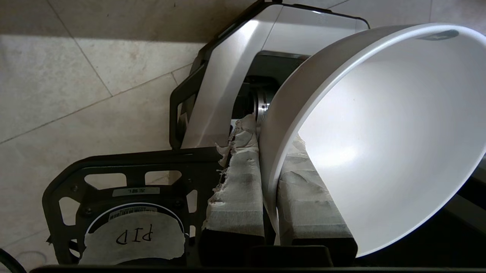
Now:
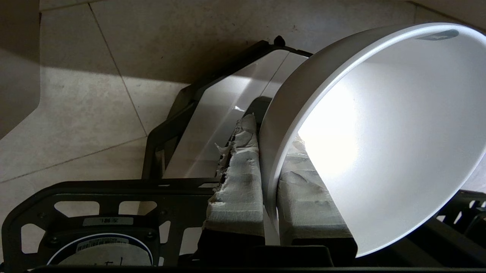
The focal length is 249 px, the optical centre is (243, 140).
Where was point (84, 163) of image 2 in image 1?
[59, 126]
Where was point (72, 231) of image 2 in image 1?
moved
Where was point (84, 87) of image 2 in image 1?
[41, 51]
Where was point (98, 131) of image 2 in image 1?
[65, 94]
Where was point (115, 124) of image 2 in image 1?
[80, 86]
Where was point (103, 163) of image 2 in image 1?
[77, 125]
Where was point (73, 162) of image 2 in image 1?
[49, 125]
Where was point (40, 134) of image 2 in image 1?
[12, 100]
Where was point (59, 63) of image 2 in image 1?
[11, 29]
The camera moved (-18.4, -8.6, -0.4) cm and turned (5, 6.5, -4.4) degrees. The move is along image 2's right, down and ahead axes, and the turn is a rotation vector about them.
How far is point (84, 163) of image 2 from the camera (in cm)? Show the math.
In image 1: (59, 126)
Lens distortion: small
Corrected for the turn = (59, 126) rotated by (-5, -6.5, 4.4) degrees = (13, 131)
Disparity in x = 13 - 84 = -71 px
Pixels from centre = 13 - 243 = -230 px
Depth = (focal length × move right - pixels from centre × move ahead) / disparity = (249 × (-18.4) - (-230) × (-0.4)) / (-71) = (-4581.6 - 92) / (-71) = -4673.6 / (-71) = 65.8 cm
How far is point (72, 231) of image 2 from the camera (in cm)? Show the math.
In image 1: it moved, so can't triangulate
Depth ≈ 21.6 cm
